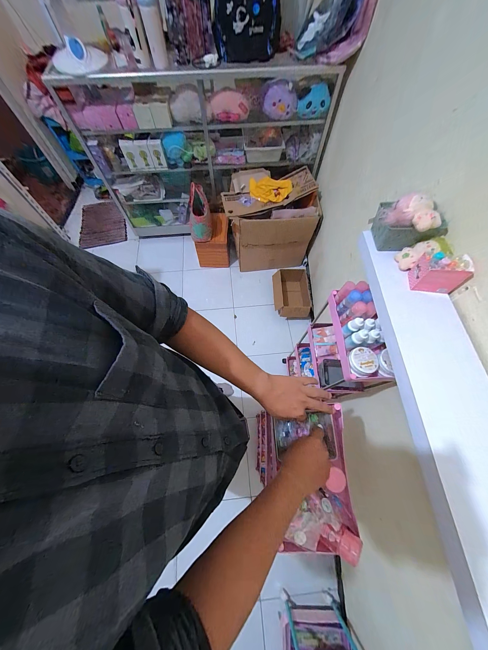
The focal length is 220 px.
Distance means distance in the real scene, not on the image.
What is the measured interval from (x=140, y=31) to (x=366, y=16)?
3.391ft

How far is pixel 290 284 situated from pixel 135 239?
1.37 meters

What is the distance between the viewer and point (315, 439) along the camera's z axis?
45.7 cm

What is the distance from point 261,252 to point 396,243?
3.686ft

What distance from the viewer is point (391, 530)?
0.72 meters

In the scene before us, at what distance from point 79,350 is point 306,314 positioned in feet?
4.84

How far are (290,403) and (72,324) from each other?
0.40 meters

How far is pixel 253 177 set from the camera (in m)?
1.49

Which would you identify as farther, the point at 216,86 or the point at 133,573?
the point at 216,86

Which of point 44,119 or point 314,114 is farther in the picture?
point 44,119

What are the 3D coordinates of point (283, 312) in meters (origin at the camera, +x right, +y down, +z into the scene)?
(0.284, -0.087, 1.565)

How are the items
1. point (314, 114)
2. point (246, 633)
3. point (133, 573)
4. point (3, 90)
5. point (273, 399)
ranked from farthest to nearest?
point (3, 90) → point (314, 114) → point (246, 633) → point (273, 399) → point (133, 573)

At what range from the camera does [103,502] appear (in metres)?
0.18

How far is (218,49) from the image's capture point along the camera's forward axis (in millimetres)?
949

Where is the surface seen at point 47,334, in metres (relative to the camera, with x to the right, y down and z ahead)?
(-0.163, 0.008, 0.181)

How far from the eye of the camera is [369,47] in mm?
1043

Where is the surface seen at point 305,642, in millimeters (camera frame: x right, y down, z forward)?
(260, 1349, 925)

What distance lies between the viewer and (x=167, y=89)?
3.324ft

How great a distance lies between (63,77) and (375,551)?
7.224 ft

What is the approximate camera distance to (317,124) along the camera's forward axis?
1.36m

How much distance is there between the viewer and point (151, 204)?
1.60 m

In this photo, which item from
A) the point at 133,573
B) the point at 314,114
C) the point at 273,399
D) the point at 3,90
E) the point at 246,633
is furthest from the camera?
the point at 3,90

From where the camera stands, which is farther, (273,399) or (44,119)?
(44,119)
